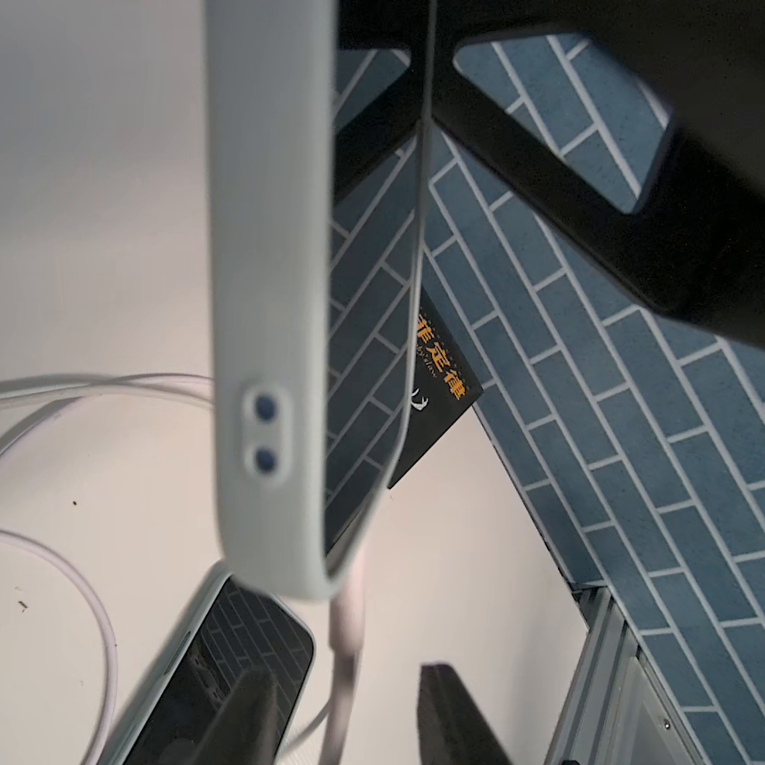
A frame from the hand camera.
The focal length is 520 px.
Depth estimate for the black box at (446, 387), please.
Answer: The black box at (446, 387) is at a depth of 19.8 inches.
